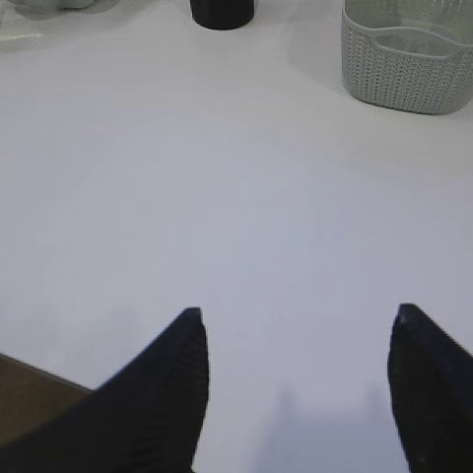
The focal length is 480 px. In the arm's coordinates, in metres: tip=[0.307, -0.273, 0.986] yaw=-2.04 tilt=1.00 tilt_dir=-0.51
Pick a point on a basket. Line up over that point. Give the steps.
Basket: at (420, 52)
Where the gripper would land: (273, 448)
Offset right in the image ≈ 0.134 m
Offset up in the image ≈ 0.329 m
Image right, in the arm's axes = (cos(yaw), sin(yaw)) = (cos(-2.04), sin(-2.04)) = (-0.452, -0.892)
Image up, in the arm's axes = (-sin(yaw), cos(yaw)) = (0.892, -0.452)
Move = offset right · image right + offset up · image up = 0.134 · (-0.452, -0.892) + 0.329 · (0.892, -0.452) = (0.233, -0.268) m
Goal = tip + move = (0.307, -0.273) + (0.233, -0.268) = (0.540, -0.541) m
Distance to move = √(0.233² + (-0.268)²) = 0.355 m
Lined up before moving (within 0.02 m)? 0.355 ≥ 0.02, so no
